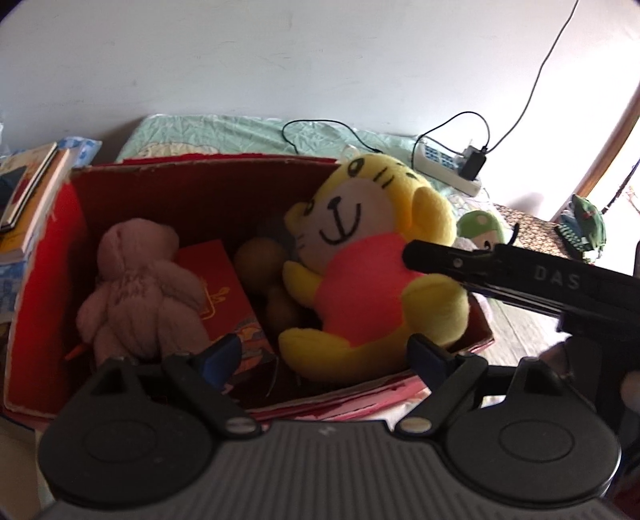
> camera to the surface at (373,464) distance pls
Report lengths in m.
0.049
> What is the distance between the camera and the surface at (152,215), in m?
0.216
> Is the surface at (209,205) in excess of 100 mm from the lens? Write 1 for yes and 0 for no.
1
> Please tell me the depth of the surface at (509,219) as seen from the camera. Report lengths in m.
0.865
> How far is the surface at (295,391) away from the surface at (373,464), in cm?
18.2
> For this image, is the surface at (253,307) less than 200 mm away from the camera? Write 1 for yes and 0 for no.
0
